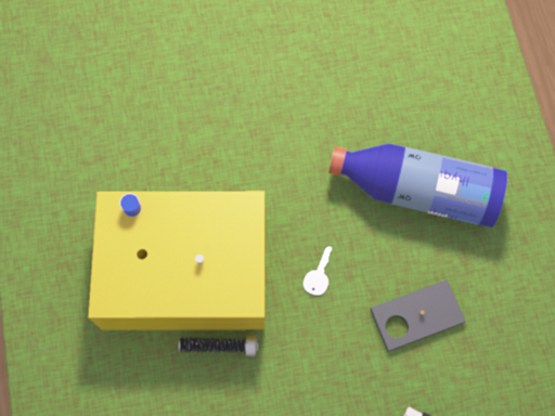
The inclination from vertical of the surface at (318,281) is 90 deg.
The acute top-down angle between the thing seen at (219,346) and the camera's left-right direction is 1 deg.
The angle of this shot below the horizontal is 71 deg.
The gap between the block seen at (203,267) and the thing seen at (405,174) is 0.08 m.
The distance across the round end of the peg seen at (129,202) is 0.02 m.
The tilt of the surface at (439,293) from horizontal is 0 deg.
